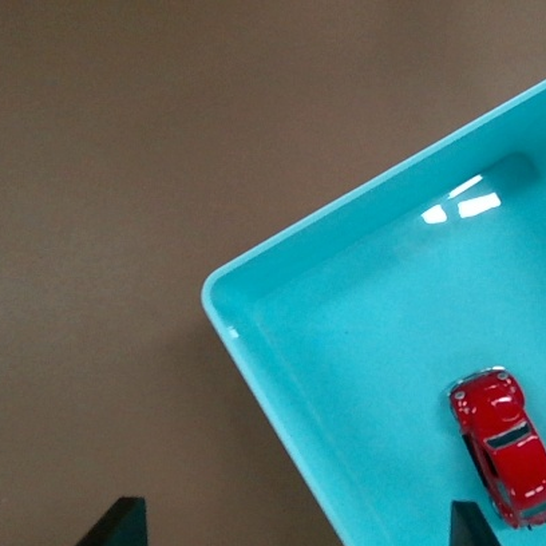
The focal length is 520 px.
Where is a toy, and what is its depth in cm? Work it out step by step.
Location: (509, 448)
Edges: (475, 374), (539, 523)
Apparent span = sqrt((539 - 475)^2 + (523 - 374)^2) = 162 px
True span: about 10.6 cm
Distance = focal length * true span / apparent span = 520 * 10.6 / 162 = 34.0 cm
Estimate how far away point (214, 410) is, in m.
0.354
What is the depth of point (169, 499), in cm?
35.3
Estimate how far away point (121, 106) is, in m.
0.353
